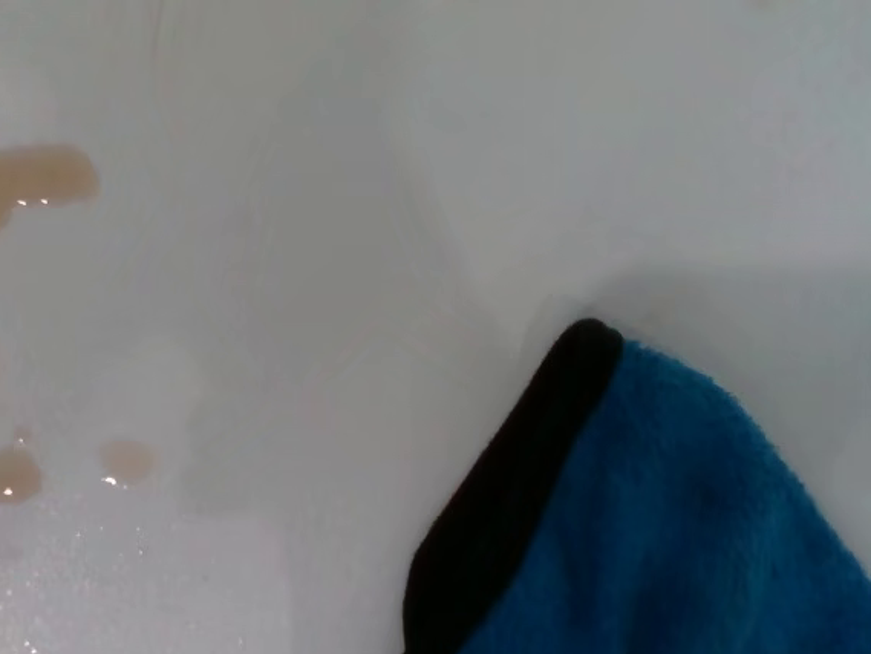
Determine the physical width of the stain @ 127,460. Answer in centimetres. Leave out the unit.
1.1

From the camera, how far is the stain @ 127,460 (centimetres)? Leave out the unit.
20.3

